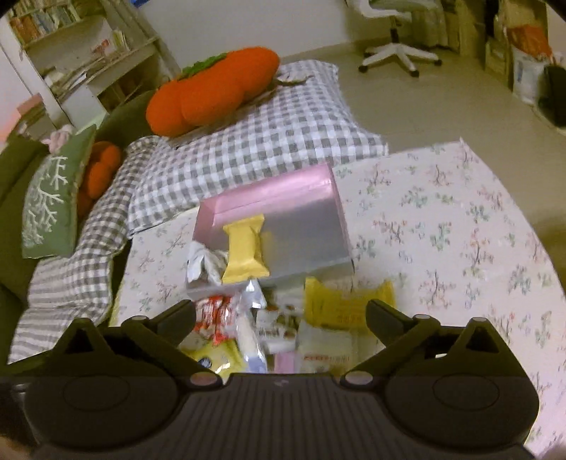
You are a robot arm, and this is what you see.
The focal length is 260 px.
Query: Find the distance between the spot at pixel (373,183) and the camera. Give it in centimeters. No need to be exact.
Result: 43
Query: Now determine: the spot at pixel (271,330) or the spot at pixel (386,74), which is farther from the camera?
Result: spot at pixel (386,74)
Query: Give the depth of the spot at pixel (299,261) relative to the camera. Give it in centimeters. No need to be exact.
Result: 39
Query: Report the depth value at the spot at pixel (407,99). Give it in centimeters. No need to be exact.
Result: 112
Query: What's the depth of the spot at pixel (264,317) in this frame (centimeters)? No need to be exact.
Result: 31
